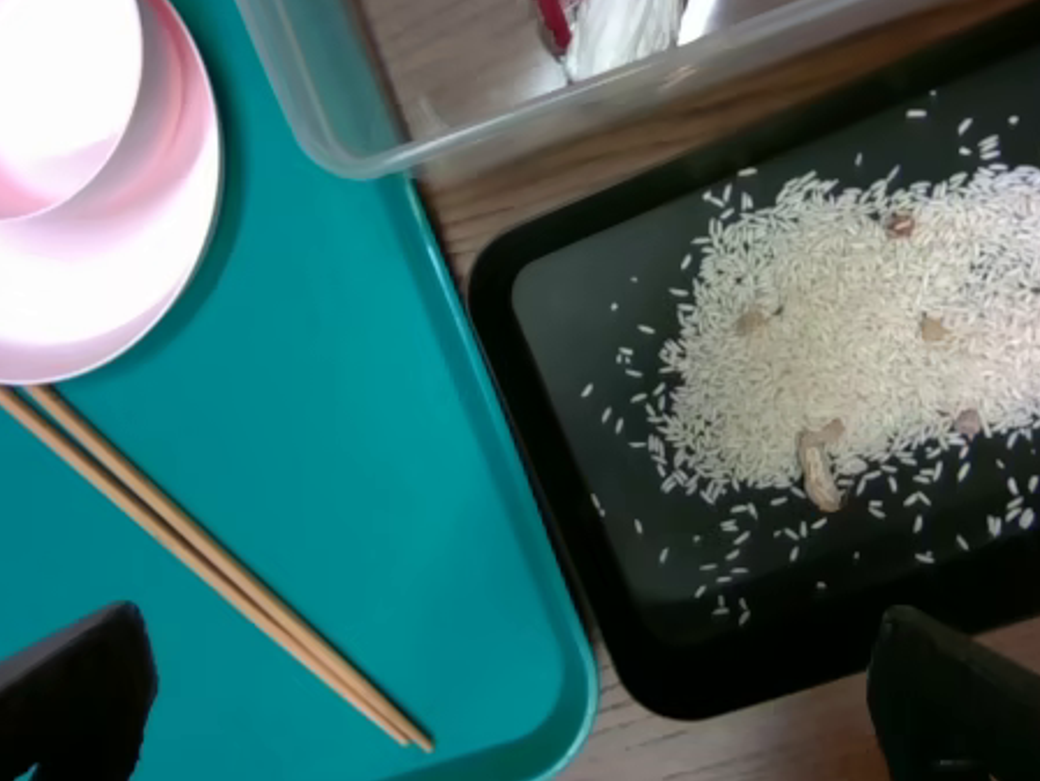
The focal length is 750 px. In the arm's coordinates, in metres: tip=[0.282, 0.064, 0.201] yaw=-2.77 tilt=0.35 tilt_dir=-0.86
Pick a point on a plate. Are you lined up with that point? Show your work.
Plate: at (22, 300)
Where the gripper would land: (572, 405)
Error right in the picture ≈ -0.241 m
Error up in the picture ≈ 0.040 m
Picture right, in the arm's axes = (cos(yaw), sin(yaw)) = (cos(-2.77), sin(-2.77)) = (-0.932, -0.363)
Picture up, in the arm's axes = (-sin(yaw), cos(yaw)) = (0.363, -0.932)
Move = error right × picture right + error up × picture up = -0.241 × (-0.932, -0.363) + 0.040 × (0.363, -0.932) = (0.239, 0.050) m
Goal = tip + move = (0.282, 0.064) + (0.239, 0.050) = (0.521, 0.114) m
Distance to move = √(0.239² + 0.050²) = 0.244 m
Lined up (within 0.02 m)? 0.244 ≥ 0.02, so no
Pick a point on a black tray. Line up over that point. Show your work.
Black tray: at (696, 670)
Where the gripper would land: (572, 405)
Error right in the picture ≈ 0.051 m
Error up in the picture ≈ -0.101 m
Picture right, in the arm's axes = (cos(yaw), sin(yaw)) = (cos(-2.77), sin(-2.77)) = (-0.932, -0.363)
Picture up, in the arm's axes = (-sin(yaw), cos(yaw)) = (0.363, -0.932)
Move = error right × picture right + error up × picture up = 0.051 × (-0.932, -0.363) + (-0.101) × (0.363, -0.932) = (-0.084, 0.076) m
Goal = tip + move = (0.282, 0.064) + (-0.084, 0.076) = (0.198, 0.140) m
Distance to move = √((-0.084)² + 0.076²) = 0.113 m
Lined up to begin with (within 0.02 m)? 0.113 ≥ 0.02, so no
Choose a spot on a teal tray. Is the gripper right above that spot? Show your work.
Teal tray: at (299, 406)
Where the gripper would land: (572, 405)
Error right in the picture ≈ -0.115 m
Error up in the picture ≈ -0.003 m
Picture right, in the arm's axes = (cos(yaw), sin(yaw)) = (cos(-2.77), sin(-2.77)) = (-0.932, -0.363)
Picture up, in the arm's axes = (-sin(yaw), cos(yaw)) = (0.363, -0.932)
Move = error right × picture right + error up × picture up = -0.115 × (-0.932, -0.363) + (-0.003) × (0.363, -0.932) = (0.106, 0.045) m
Goal = tip + move = (0.282, 0.064) + (0.106, 0.045) = (0.388, 0.109) m
Distance to move = √(0.106² + 0.045²) = 0.115 m
Lined up (within 0.02 m)? 0.115 ≥ 0.02, so no
